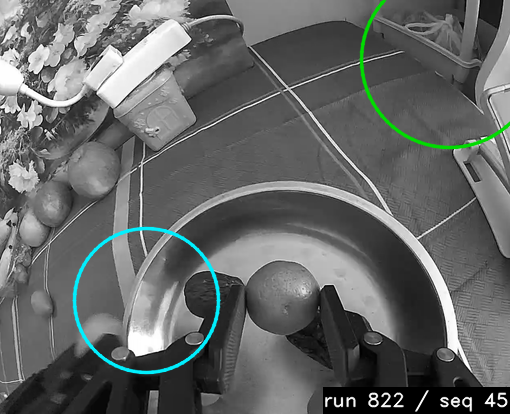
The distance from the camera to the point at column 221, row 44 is 289 mm.
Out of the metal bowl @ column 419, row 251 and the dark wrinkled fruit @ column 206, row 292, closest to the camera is the metal bowl.
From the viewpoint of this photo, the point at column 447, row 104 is 195 mm away.
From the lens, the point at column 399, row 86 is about 225 mm away.
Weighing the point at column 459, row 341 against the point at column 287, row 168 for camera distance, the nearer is the point at column 459, row 341.
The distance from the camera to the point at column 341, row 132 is 218 mm.
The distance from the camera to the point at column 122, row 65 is 208 mm.
